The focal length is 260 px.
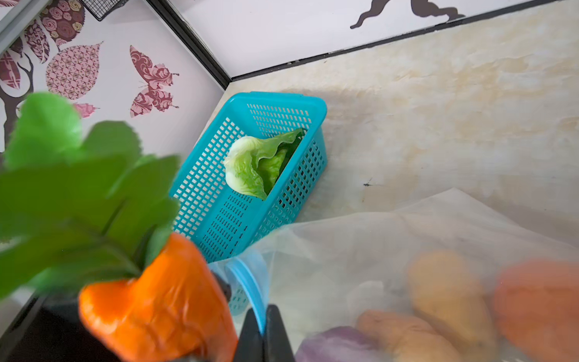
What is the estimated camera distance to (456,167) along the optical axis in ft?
1.120

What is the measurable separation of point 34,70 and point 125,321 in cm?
70.7

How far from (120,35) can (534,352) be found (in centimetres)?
87.3

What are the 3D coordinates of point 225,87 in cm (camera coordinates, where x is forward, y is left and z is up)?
(85.8, 22.3, 30.1)

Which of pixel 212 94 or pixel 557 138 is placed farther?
pixel 212 94

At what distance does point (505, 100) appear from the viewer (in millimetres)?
352

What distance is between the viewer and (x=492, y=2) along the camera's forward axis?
1.459 ft

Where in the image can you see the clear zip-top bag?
[423,241]

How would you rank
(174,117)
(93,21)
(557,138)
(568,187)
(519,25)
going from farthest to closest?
(174,117) → (93,21) → (519,25) → (557,138) → (568,187)

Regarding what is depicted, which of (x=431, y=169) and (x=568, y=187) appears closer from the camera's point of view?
(x=568, y=187)

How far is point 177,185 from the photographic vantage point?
490mm

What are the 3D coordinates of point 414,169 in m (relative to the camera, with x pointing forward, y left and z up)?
(0.367, -0.164, 0.015)

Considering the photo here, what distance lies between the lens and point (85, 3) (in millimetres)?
530

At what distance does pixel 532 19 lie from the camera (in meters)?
0.386

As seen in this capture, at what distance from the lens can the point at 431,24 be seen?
19.64 inches

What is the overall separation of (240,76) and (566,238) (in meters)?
0.783

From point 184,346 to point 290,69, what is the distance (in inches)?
25.77

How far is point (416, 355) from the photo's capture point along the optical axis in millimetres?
213
